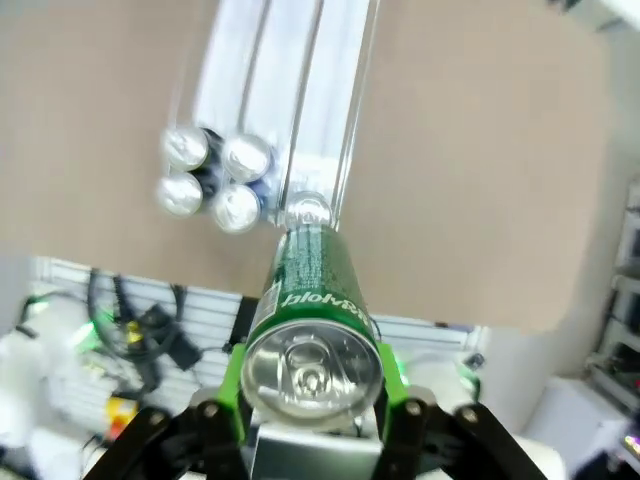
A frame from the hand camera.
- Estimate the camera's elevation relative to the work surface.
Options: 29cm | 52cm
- 52cm
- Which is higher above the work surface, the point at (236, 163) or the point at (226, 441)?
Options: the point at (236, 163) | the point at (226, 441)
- the point at (226, 441)
